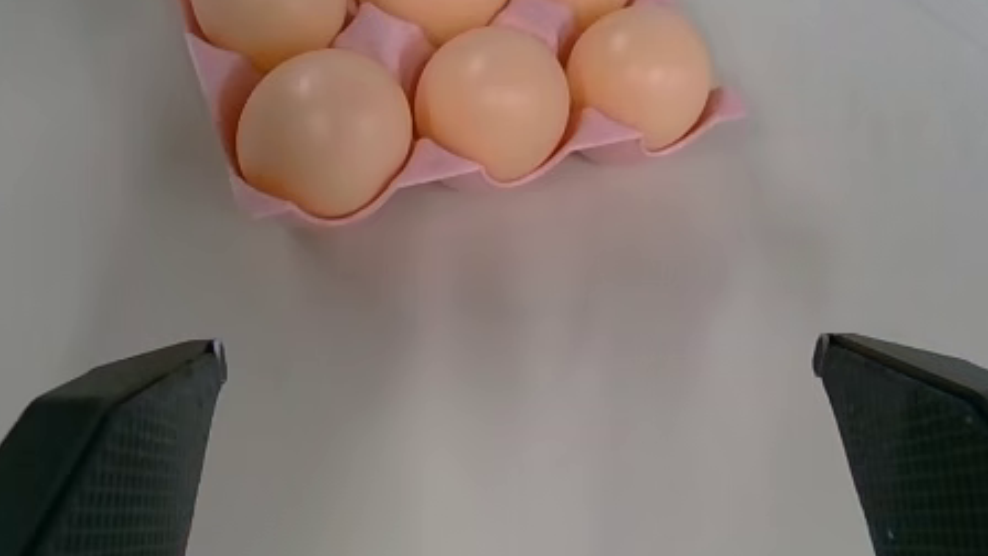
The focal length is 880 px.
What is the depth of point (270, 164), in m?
0.192
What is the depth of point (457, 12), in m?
0.220
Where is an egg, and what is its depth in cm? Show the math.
Position in the image: (325, 137)
Edge pixels: (254, 93), (400, 166)
Size in pixels = sqrt((400 - 254)**2 + (166 - 93)**2) = 163 px
Real size ~ 3.6 cm
Depth = focal length * real size / size in pixels = 880 * 3.6 / 163 = 19.4 cm
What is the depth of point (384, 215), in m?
0.231
